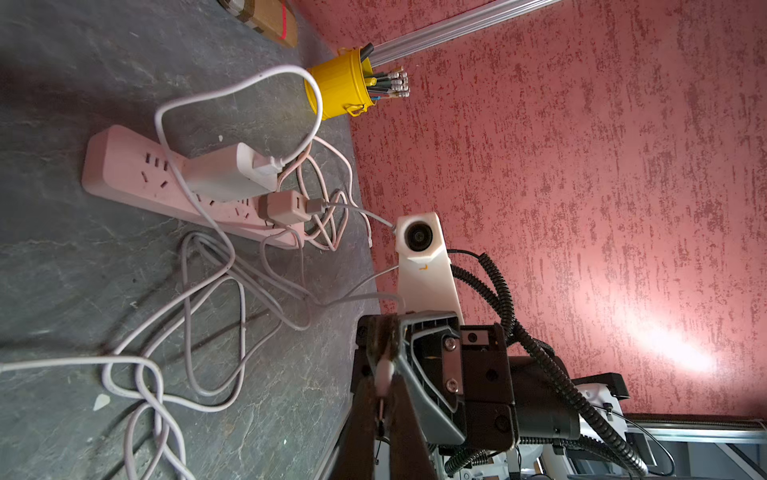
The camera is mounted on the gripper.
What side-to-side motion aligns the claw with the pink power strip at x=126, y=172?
17.5 cm to the left
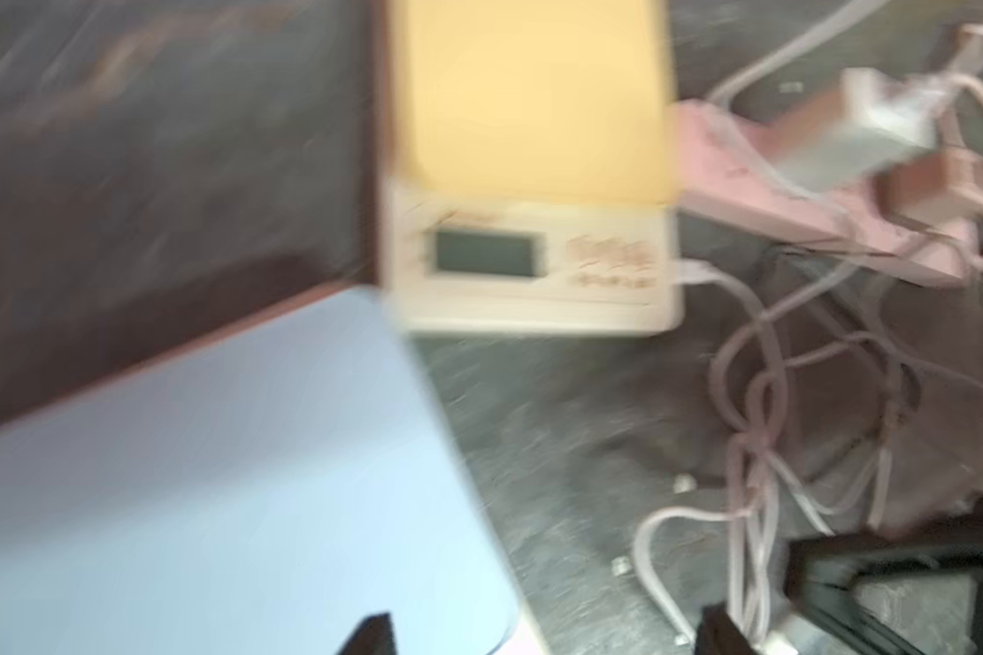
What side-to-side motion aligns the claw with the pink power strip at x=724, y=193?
8.8 cm to the right
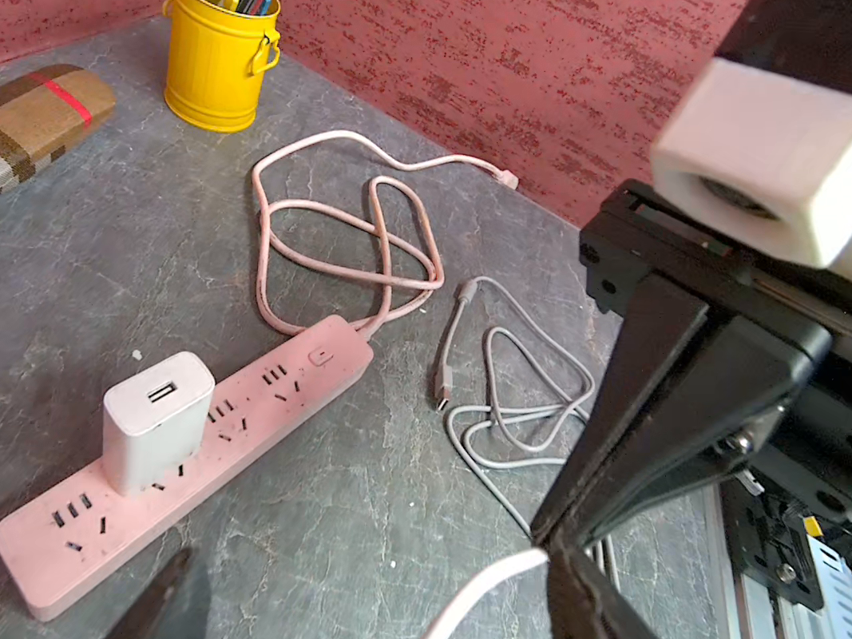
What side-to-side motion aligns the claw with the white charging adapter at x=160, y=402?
9.7 cm to the left
